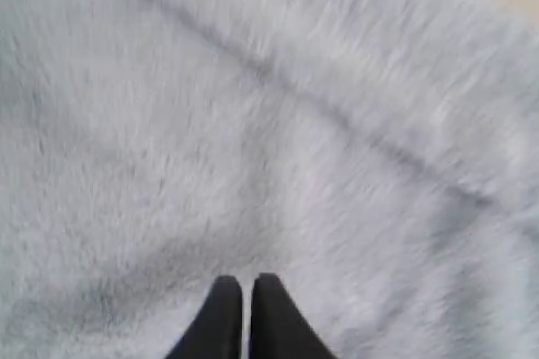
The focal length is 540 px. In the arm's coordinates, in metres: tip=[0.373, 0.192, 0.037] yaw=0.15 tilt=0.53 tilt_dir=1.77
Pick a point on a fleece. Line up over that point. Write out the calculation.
Fleece: pixel (148, 114)
Spot straight below the gripper: (252, 300)
Gap right in the image ≈ -0.034 m
Gap up in the image ≈ 0.059 m
Image right, in the arm's axes = (cos(yaw), sin(yaw)) = (cos(0.15), sin(0.15)) = (0.989, 0.149)
Image up, in the arm's axes = (-sin(yaw), cos(yaw)) = (-0.149, 0.989)
Move = gap right · image right + gap up · image up = -0.034 · (0.989, 0.149) + 0.059 · (-0.149, 0.989) = (-0.042, 0.053) m
New position = tip + move = (0.373, 0.192) + (-0.042, 0.053) = (0.331, 0.245) m
Distance to move = √((-0.042)² + 0.053²) = 0.068 m
Lined up to begin with (within 0.02 m)? 0.068 ≥ 0.02, so no
